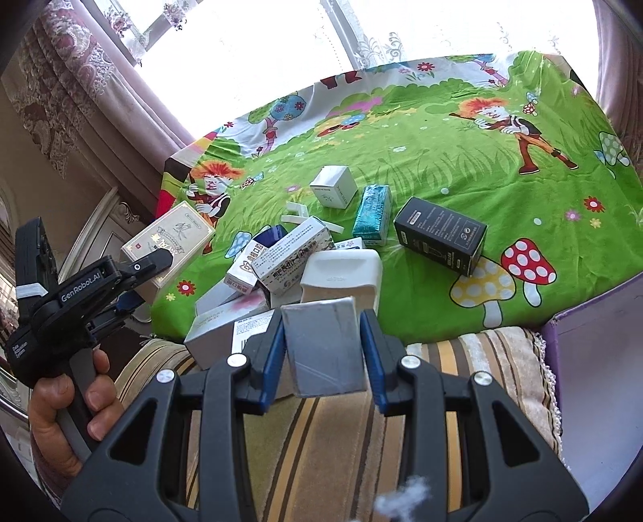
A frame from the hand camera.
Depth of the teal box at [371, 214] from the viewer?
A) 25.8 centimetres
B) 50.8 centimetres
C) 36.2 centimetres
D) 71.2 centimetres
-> A
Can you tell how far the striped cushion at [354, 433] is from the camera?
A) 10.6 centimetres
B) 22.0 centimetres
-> A
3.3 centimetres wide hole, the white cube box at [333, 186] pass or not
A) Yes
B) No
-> B
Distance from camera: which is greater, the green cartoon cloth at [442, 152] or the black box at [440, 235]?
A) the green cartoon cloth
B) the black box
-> A
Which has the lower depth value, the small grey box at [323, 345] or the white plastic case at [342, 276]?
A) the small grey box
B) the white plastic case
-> A
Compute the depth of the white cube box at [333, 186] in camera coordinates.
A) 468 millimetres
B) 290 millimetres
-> B
